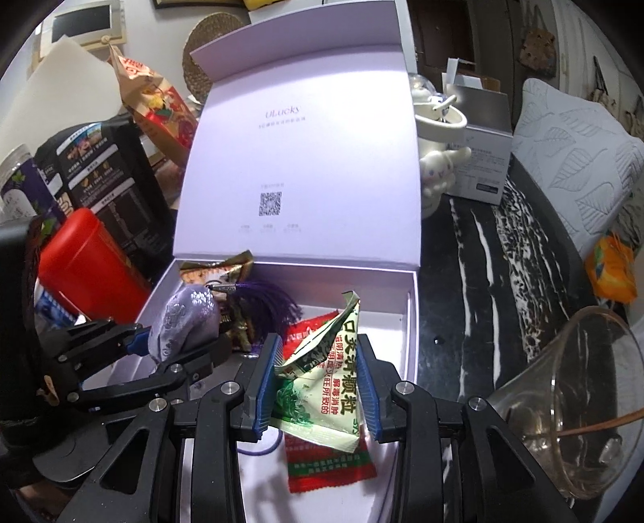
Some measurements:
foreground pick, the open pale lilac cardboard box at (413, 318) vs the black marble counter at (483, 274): open pale lilac cardboard box
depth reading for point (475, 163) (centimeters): 23.9
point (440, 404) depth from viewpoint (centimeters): 7.0
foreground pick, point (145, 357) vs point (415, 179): point (415, 179)
